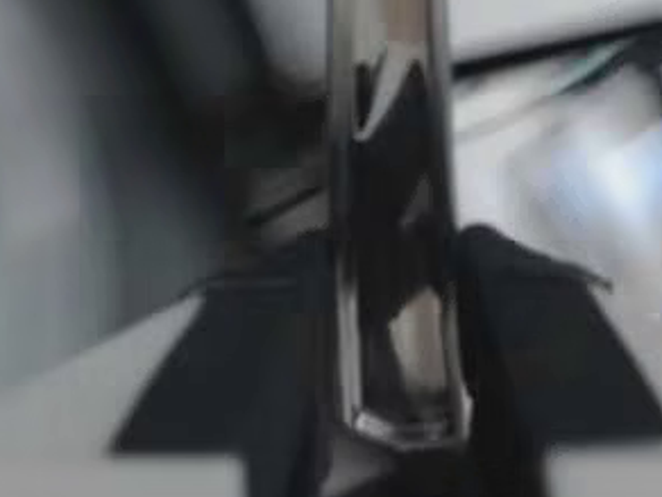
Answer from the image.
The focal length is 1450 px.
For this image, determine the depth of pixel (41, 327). About 57.6 centimeters.
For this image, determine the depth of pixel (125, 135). About 68.9 centimeters.
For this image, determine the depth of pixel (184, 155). About 74.5 centimeters.
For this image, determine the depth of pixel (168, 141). About 73.2 centimeters.
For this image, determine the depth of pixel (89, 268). About 61.4 centimeters.
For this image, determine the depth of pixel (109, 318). About 61.9 centimeters.
